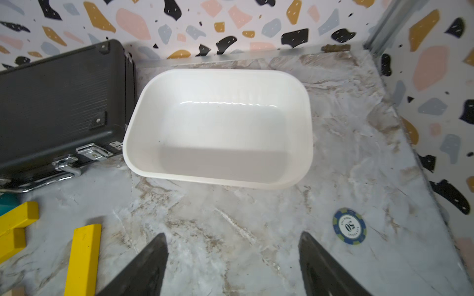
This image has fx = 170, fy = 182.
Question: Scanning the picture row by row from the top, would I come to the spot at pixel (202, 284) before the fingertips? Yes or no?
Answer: No.

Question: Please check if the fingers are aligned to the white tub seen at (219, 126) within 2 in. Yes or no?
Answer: Yes.

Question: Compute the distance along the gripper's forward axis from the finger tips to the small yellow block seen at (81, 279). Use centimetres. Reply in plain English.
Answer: The axial distance from the jaws to the small yellow block seen at (81, 279) is 5.3 cm.

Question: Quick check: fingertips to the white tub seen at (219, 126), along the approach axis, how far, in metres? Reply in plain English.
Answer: The white tub seen at (219, 126) lies ahead of the gripper tips, along the gripper axis, by 0.213 m.

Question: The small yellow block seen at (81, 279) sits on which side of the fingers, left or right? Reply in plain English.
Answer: To bring the tool in line with the small yellow block seen at (81, 279), nudge it left.

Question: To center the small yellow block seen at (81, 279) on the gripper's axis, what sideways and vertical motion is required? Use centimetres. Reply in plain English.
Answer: The in-plane displacement from the gripper axis to the small yellow block seen at (81, 279) amounts to 19.2 cm to the left and 14.3 cm down.

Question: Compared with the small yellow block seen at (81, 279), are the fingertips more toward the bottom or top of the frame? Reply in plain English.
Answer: The fingertips are nearer the top of the frame than the small yellow block seen at (81, 279).

